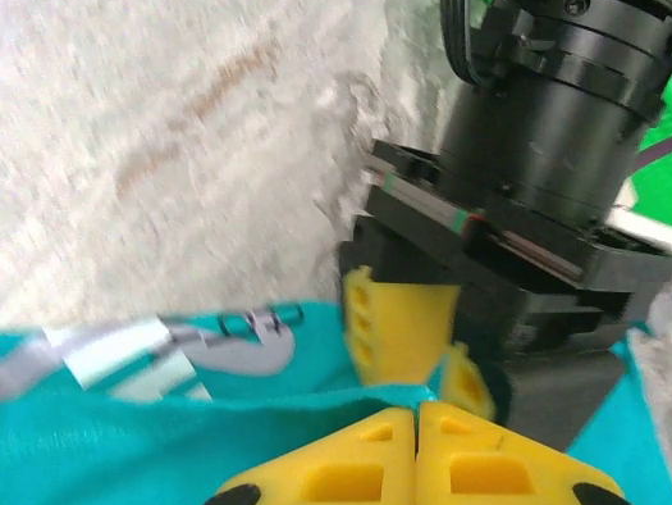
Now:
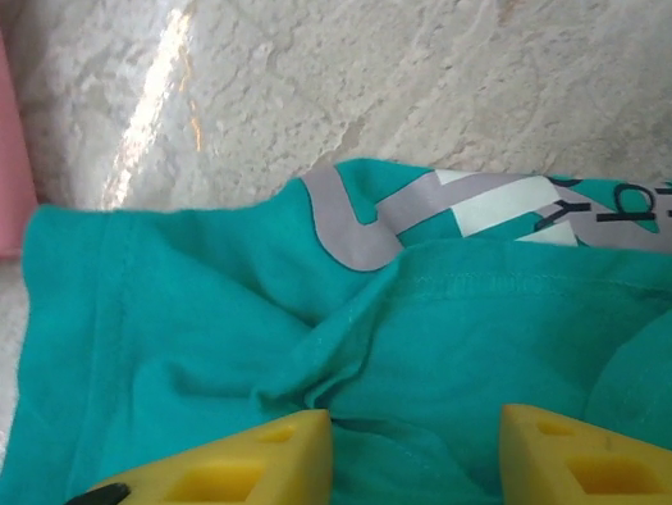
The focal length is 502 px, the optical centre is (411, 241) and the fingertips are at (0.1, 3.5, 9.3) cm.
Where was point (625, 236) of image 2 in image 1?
[236, 357]
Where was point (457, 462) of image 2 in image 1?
out of view
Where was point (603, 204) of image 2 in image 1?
[210, 329]
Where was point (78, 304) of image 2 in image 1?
out of view
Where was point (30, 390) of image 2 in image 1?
out of view
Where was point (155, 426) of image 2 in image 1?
out of view
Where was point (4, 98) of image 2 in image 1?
out of view
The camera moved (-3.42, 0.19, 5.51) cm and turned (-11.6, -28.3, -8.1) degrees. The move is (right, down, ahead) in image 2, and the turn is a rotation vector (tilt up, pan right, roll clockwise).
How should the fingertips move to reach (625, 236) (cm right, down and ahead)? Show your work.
Match in image 1: (236, 357)
Lens distortion: small
Corrected for the turn = (236, 357) rotated by (11.6, 28.3, 8.1) degrees = (486, 242)
Parallax in x = 486 - 625 = -139 px
Pixels from centre = 486 - 411 = 75 px
Depth = (focal length × move right - pixels from centre × move ahead) / parallax = (502 × (-3.42) - 75 × 5.51) / (-139) = (-1716.84 - 413.25) / (-139) = -2130.09 / (-139) = 15.3 cm
Right of the camera = (x - centre x) × depth / focal length = (625 - 411) × 15.3 / 502 = 6.5 cm
Down from the camera = (y - centre y) × depth / focal length = (236 - 241) × 15.3 / 502 = -0.2 cm
Offset = (right, down, depth) - fingertips = (6.5, -0.2, 15.3) - (0.1, 3.5, 9.3) = (6.4, -3.7, 6.0) cm
Between the fingers? no
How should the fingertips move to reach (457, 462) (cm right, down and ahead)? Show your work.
Match in image 1: out of view, so can't triangulate
Depth by eye ≈ 13.1 cm
Right of the camera = (x - centre x) × depth / focal length = (457 - 411) × 13.1 / 502 = 1.2 cm
Down from the camera = (y - centre y) × depth / focal length = (462 - 241) × 13.1 / 502 = 5.8 cm
Offset = (right, down, depth) - fingertips = (1.2, 5.8, 13.1) - (0.1, 3.5, 9.3) = (1.1, 2.3, 3.8) cm
Between the fingers? no
